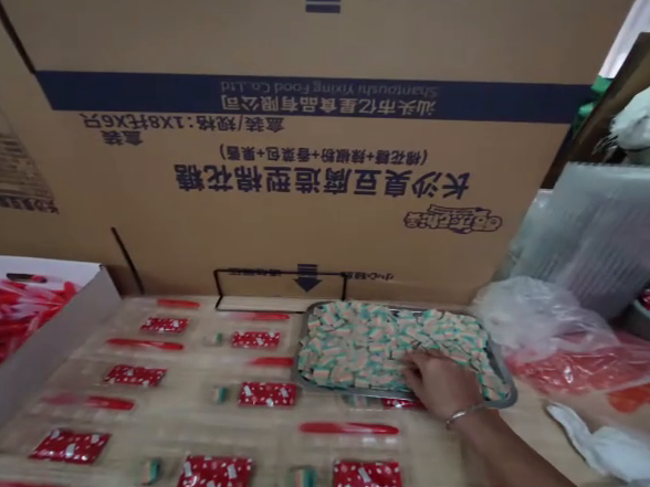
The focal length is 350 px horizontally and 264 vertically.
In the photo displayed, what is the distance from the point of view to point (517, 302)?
55.6 cm

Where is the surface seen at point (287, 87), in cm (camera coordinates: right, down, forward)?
(-4.3, -24.0, 39.5)

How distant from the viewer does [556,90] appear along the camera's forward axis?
395 millimetres

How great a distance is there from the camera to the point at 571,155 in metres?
1.44

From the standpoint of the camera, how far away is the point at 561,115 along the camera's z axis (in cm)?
41.1

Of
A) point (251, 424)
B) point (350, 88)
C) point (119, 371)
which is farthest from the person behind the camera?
point (119, 371)

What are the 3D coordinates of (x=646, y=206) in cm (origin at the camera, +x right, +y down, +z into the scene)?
(40.6, -6.3, 44.3)

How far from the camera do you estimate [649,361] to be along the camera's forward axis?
0.46m

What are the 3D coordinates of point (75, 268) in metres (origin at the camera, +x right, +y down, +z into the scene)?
(-0.430, 0.056, 0.604)

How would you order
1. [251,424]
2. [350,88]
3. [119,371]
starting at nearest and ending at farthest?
1. [350,88]
2. [251,424]
3. [119,371]

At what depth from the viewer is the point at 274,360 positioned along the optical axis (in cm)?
55.2

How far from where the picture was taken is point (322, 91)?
397mm

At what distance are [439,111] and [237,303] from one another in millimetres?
529

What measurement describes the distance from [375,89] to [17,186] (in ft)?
1.80

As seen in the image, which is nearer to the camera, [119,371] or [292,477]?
[292,477]

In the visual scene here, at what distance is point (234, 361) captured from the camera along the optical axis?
21.53 inches

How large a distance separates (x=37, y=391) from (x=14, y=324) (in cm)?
15.1

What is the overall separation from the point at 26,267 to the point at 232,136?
52.0 cm

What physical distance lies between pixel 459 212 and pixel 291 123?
0.962ft

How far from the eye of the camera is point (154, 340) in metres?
0.58

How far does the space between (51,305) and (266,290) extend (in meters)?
0.37

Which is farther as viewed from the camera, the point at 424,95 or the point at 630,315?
the point at 630,315
